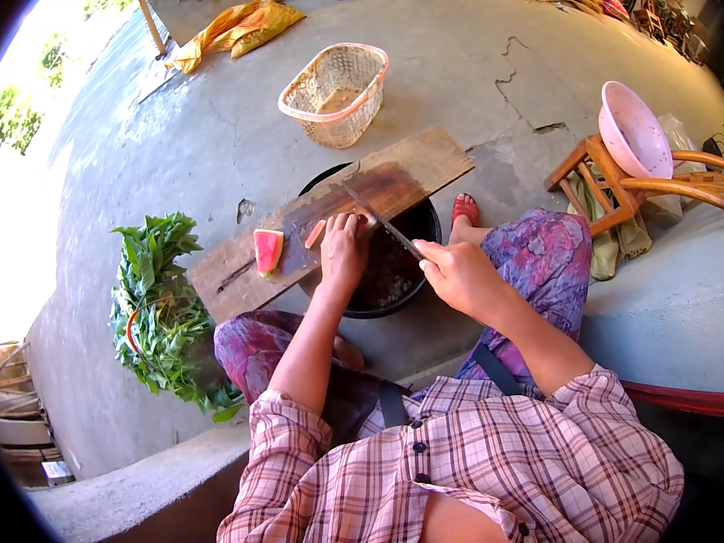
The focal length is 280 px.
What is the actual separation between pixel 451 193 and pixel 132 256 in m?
1.052

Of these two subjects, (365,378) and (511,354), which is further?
(365,378)

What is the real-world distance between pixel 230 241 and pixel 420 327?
0.583 meters

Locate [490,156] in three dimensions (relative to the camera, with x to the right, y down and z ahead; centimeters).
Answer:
(47.8, -42.8, 89.8)

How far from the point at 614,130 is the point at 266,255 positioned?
913 mm

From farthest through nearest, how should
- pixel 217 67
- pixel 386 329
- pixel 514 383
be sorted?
pixel 217 67, pixel 386 329, pixel 514 383

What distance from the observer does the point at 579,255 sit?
0.355 m

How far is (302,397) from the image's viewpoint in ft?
1.156

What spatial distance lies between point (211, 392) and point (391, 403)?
51.5 centimetres

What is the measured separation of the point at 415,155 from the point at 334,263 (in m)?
0.275

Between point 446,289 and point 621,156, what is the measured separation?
0.725 meters

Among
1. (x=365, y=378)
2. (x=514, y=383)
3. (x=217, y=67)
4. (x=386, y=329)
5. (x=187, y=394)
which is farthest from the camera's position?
(x=217, y=67)

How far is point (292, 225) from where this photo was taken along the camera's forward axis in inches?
20.22

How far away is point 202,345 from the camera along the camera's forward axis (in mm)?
633

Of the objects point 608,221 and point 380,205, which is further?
point 608,221

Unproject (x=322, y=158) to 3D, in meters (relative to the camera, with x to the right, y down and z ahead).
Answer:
(-0.154, -0.423, 0.984)

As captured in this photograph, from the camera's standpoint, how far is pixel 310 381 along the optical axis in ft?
1.189

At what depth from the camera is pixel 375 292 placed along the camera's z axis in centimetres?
73.5

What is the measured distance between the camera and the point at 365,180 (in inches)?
20.23

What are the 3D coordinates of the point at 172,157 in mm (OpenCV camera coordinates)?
(-1010, -574, 1121)

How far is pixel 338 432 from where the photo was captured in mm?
383

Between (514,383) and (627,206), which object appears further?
(627,206)

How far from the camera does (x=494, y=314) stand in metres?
0.289
